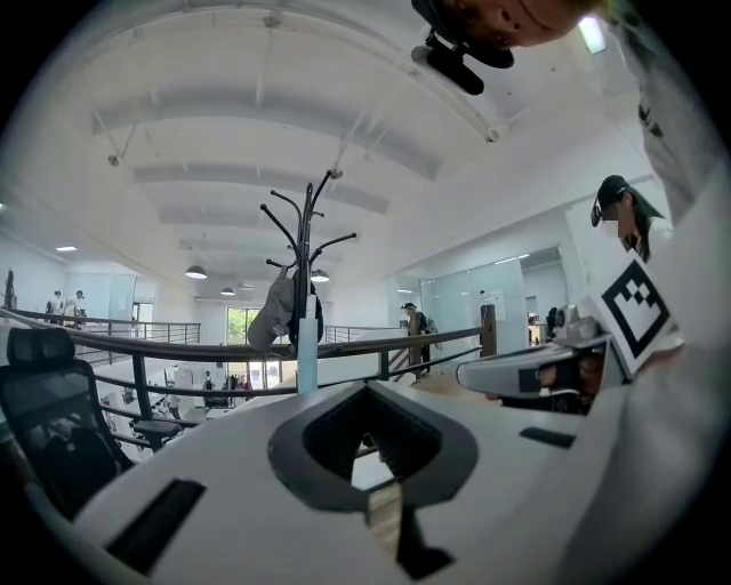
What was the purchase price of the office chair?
The photo cannot show that.
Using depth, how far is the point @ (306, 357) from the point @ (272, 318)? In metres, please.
0.17
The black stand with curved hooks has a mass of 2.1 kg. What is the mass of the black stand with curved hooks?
The black stand with curved hooks has a mass of 2.1 kg.
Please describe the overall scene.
The photo is a wide fisheye view of a bright, white indoor space with a curved ceiling and an upper level bordered by dark railings. A black stand with curved hooks rises near the centre, with an office chair to the left and a person in a dark cap to the right. Other people are visible in the background, and part of a face appears upside down at the top edge.
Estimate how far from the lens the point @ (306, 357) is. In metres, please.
0.51
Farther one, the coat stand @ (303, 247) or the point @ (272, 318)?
coat stand
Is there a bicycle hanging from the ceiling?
No, there is not.
